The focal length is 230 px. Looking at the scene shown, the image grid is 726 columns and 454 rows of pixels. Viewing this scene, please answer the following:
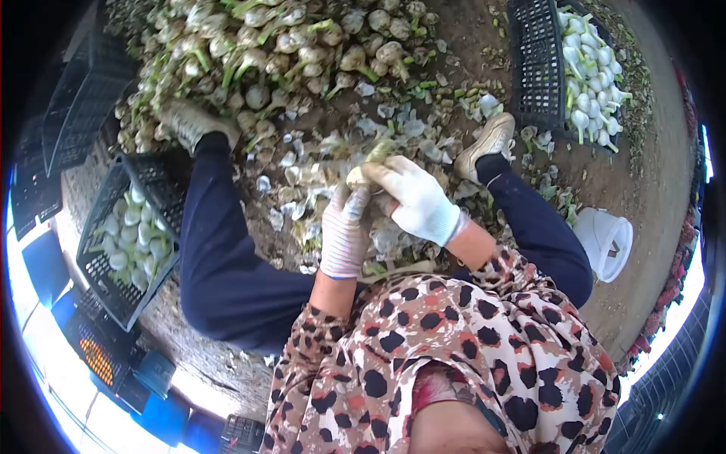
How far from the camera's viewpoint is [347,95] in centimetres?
49.6

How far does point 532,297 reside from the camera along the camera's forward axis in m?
0.227

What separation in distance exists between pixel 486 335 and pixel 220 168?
54.9cm

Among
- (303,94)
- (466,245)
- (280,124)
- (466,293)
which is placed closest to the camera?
(466,293)

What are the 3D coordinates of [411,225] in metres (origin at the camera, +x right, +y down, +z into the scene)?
(0.066, -0.013, 0.318)

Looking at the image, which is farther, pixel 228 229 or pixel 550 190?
pixel 550 190

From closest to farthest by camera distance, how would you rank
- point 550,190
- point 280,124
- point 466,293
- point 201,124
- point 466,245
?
point 466,293 < point 466,245 < point 201,124 < point 280,124 < point 550,190

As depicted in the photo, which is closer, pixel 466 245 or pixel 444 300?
pixel 444 300

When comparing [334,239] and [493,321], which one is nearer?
[493,321]

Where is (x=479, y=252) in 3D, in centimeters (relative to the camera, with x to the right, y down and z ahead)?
(16.8, 2.6, 30.9)

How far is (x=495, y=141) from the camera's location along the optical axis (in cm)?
48.9

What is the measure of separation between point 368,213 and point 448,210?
0.427 ft

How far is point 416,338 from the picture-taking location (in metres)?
0.236

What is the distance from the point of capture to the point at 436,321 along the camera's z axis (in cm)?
24.0

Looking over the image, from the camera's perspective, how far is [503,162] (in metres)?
0.483

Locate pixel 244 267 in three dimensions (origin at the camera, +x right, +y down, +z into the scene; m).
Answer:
(-0.199, 0.053, 0.349)

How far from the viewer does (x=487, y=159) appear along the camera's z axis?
0.504 metres

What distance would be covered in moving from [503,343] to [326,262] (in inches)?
10.14

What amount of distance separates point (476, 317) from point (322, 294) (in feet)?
0.700

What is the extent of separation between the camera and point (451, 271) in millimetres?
721

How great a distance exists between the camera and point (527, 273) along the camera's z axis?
29.3cm

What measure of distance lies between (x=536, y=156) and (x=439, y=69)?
42.3cm

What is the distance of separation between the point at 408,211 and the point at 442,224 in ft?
0.169
